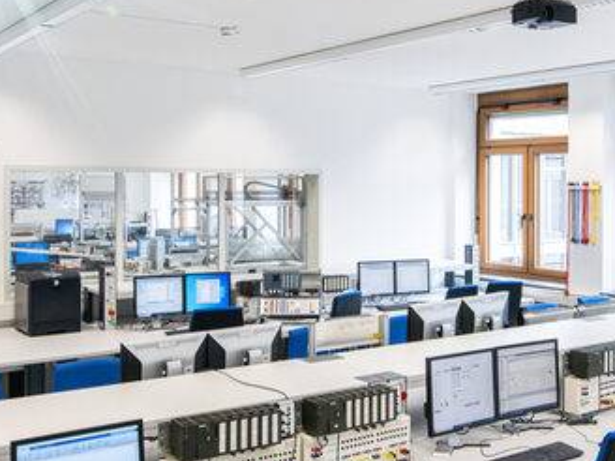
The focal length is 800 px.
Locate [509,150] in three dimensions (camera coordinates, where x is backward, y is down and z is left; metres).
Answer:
(-8.96, -0.91, -2.32)

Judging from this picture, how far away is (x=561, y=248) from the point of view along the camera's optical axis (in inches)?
338

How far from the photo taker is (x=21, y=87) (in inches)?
266

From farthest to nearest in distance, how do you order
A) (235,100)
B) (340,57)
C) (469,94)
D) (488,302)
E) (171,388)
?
(469,94)
(235,100)
(340,57)
(488,302)
(171,388)

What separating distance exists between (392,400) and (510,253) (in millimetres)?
6139

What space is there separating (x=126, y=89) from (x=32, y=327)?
221 cm

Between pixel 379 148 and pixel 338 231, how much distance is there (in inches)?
41.0

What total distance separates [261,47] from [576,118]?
10.7ft

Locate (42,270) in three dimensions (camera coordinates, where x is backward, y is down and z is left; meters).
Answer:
(-6.92, 0.32, 2.16)

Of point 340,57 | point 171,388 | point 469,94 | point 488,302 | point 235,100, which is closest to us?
point 171,388

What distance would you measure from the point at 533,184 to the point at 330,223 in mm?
2319

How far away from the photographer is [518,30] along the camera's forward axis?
5.47m

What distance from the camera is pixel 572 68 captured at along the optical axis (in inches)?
280

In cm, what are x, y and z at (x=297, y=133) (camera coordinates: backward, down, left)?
(-815, -98, 8)

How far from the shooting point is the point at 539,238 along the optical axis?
8706 millimetres

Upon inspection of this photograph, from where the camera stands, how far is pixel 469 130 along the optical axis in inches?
366

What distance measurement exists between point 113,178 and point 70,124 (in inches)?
23.1

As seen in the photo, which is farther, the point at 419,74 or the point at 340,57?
the point at 419,74

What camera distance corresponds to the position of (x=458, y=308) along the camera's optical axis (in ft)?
17.1

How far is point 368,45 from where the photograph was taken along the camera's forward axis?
6.08 m

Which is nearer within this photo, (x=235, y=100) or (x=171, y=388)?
(x=171, y=388)

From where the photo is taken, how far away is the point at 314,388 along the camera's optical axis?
11.2 ft

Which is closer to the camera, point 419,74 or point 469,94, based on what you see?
point 419,74
